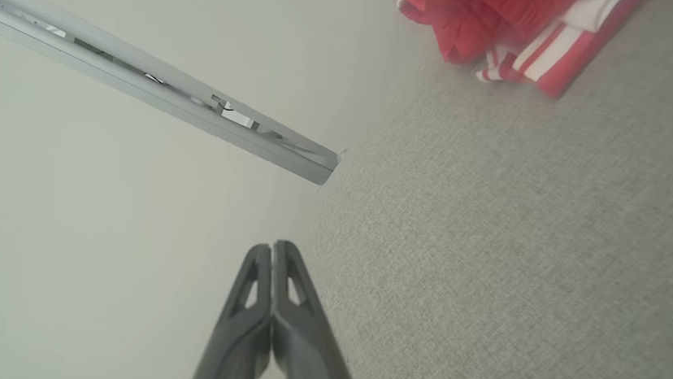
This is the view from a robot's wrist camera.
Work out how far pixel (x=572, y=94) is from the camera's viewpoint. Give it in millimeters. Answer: 206 mm
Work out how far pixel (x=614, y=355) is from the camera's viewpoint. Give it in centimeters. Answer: 14.3 cm
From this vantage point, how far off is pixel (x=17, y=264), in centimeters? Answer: 70.1 cm
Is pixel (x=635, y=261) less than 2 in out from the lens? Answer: no
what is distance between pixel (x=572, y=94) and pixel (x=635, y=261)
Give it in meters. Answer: 0.088 m
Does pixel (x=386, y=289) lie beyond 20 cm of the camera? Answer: yes
